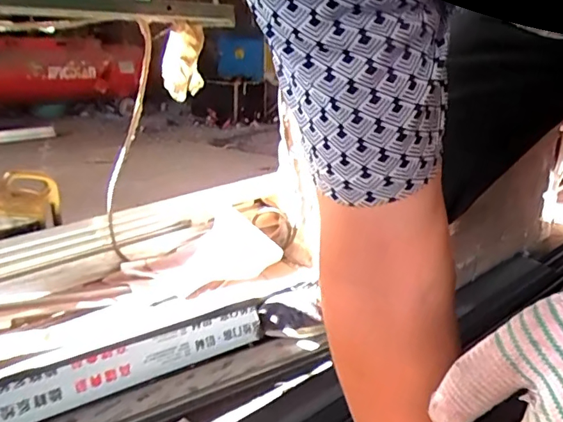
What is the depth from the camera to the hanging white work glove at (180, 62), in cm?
124.3
